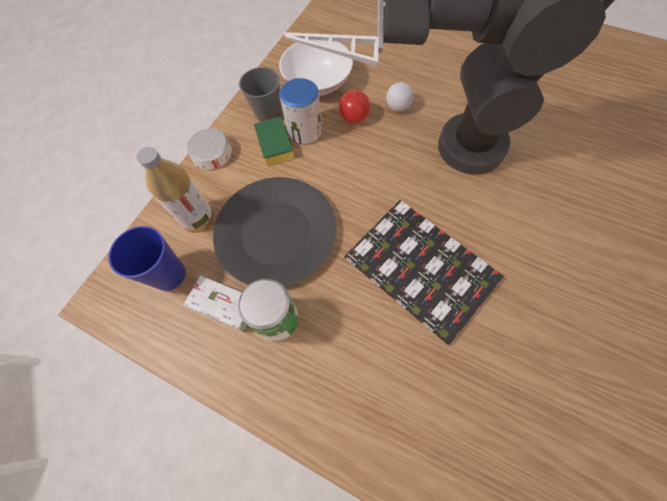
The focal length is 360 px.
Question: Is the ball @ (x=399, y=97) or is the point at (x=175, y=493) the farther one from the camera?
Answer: the point at (x=175, y=493)

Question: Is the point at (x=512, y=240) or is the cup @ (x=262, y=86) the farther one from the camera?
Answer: the cup @ (x=262, y=86)

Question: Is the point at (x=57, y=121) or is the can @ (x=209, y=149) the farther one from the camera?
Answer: the point at (x=57, y=121)

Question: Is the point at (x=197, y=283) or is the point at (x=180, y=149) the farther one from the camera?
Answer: the point at (x=180, y=149)

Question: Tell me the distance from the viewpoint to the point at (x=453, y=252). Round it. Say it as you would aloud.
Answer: sixty-four centimetres

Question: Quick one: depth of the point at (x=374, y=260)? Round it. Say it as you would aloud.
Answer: sixty-four centimetres

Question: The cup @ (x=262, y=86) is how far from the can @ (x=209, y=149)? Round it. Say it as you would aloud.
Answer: eighteen centimetres

